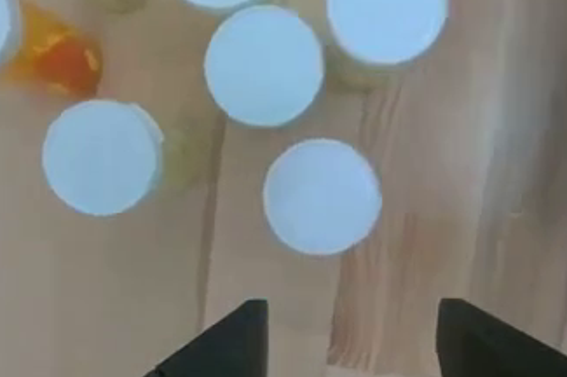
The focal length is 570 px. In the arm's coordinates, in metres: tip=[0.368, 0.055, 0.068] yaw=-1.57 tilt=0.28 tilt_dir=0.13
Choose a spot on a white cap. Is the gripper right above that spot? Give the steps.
White cap: at (323, 201)
Going straight down, the gripper lands at: (344, 258)
Offset right in the picture: about -0.007 m
Offset up in the picture: about 0.021 m
Picture right, in the arm's axes = (cos(yaw), sin(yaw)) = (cos(-1.57), sin(-1.57)) = (0.001, -1.000)
Picture up, in the arm's axes = (-sin(yaw), cos(yaw)) = (1.000, 0.001)
Move = offset right * picture right + offset up * picture up = -0.007 * (0.001, -1.000) + 0.021 * (1.000, 0.001) = (0.021, 0.007) m
Target = tip + move = (0.368, 0.055) + (0.021, 0.007) = (0.389, 0.062) m
Length of the move = sqrt(0.021^2 + 0.007^2) = 0.022 m
Lined up (within 0.02 m)? 0.022 >= 0.02, so no
